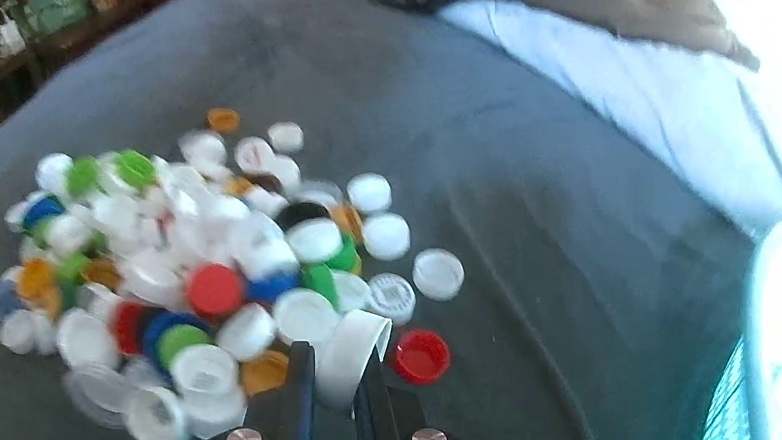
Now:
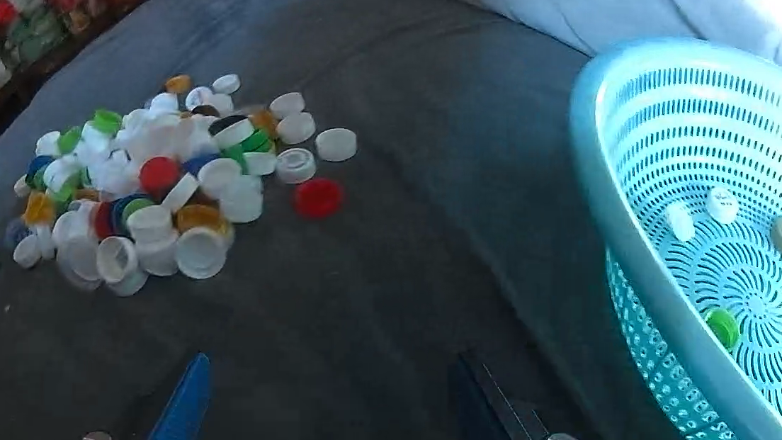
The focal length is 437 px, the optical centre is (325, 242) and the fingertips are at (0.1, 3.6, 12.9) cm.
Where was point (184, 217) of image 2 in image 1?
[251, 368]
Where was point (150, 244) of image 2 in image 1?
[206, 408]
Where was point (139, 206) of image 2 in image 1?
[188, 341]
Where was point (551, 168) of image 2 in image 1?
[670, 351]
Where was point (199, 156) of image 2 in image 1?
[273, 277]
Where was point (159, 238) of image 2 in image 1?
[219, 401]
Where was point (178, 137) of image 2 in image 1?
[243, 239]
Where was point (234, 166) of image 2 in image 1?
[323, 304]
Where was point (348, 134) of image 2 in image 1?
[451, 261]
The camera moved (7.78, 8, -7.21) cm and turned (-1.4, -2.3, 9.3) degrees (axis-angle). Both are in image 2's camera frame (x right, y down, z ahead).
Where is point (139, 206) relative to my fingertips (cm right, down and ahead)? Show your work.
In image 1: (188, 341)
Lens distortion: small
With the camera's turn undone = (188, 341) rotated by (1.4, 2.3, -9.3) degrees = (224, 348)
Disparity in y = 348 - 206 = 142 px
Pixels from centre = 348 - 242 = 106 px
Depth = (focal length * move down - pixels from centre * move ahead) / disparity = (437 * 8 - 106 * (-7.21)) / 142 = (3496 - (-764.26)) / 142 = 4260.26 / 142 = 30.0 cm
Right of the camera ≈ -13.7 cm
Down from the camera ≈ -2.6 cm
From the fingertips = (right, down, depth) - fingertips = (-13.7, -2.6, 30.0) - (0.1, 3.6, 12.9) = (-13.8, -6.2, 17.1) cm
Between the fingers? no
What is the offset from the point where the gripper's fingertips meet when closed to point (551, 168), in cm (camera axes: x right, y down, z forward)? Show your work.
In image 1: (670, 351)
Lens distortion: too large to triangulate
Depth by eye ≈ 30.5 cm
Right of the camera ≈ 17.7 cm
Down from the camera ≈ -5.7 cm
From the fingertips = (right, down, depth) - fingertips = (17.7, -5.7, 30.5) - (0.1, 3.6, 12.9) = (17.6, -9.3, 17.6) cm
Between the fingers? no
